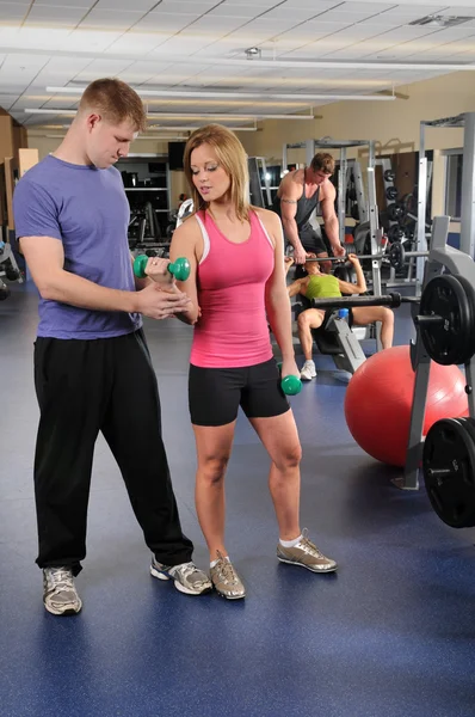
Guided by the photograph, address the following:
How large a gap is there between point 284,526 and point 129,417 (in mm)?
509

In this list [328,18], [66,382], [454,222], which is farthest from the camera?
[454,222]

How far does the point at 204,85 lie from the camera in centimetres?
968

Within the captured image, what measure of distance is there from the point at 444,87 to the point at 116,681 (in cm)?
883

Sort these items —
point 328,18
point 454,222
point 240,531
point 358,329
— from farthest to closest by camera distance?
point 454,222 > point 328,18 > point 358,329 > point 240,531

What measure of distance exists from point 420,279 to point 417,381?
4.37 m

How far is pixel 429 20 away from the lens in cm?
607

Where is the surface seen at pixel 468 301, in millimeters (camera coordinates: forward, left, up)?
(1756, -526, 129)

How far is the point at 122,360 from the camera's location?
166cm

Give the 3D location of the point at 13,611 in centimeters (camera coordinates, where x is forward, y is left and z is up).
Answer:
(175, 51, -57)

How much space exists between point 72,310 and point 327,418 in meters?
1.91

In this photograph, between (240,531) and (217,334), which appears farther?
(240,531)

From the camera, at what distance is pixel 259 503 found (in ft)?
7.79

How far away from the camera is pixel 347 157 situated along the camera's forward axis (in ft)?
36.3

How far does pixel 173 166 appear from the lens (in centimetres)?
1426

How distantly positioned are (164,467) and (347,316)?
2.55m

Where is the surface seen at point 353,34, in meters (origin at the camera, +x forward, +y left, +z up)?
(6.59, -0.99, 2.77)

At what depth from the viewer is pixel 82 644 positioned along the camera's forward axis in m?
1.62

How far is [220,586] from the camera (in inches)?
71.1

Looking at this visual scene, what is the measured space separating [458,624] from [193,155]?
3.80 feet

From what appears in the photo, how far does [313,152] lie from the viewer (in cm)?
702

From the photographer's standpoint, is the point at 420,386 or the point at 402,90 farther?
the point at 402,90

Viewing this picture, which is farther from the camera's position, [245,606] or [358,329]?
[358,329]
